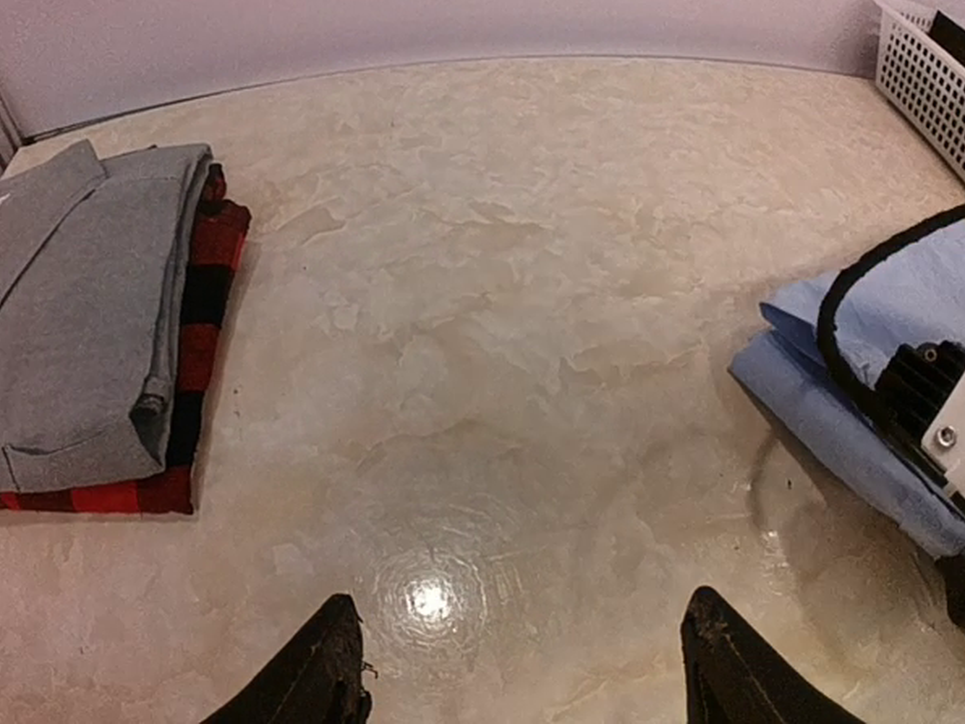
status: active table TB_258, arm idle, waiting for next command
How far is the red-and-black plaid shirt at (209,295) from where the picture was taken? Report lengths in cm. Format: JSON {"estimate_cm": 26.8}
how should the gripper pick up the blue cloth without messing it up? support it from underneath, keep the folds together
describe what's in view Folded grey and red-and-black plaid fabric is stacked on the left, folded light blue fabric is on the right partly behind a cabled robot part, and a white perforated basket sits in the top right corner.
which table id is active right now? TB_258
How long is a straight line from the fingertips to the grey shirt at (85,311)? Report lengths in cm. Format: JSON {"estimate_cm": 25.8}
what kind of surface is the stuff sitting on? glossy beige marble-look surface
